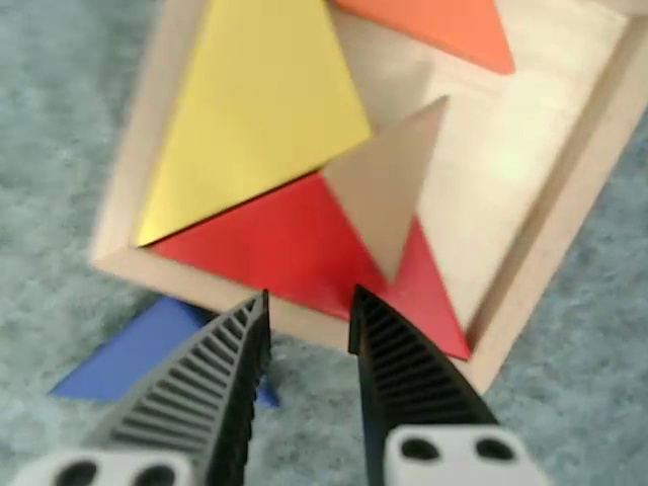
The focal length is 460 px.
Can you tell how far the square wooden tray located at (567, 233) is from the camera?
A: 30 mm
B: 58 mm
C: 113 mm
C: 113 mm
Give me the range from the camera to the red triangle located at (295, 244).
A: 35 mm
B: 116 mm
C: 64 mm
B: 116 mm
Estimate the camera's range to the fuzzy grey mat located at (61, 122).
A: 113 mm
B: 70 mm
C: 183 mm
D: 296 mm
A: 113 mm
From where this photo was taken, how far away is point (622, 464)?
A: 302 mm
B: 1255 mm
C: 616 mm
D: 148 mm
D: 148 mm
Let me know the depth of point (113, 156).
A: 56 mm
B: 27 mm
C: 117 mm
C: 117 mm
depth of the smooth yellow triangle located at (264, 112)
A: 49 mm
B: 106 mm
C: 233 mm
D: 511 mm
B: 106 mm
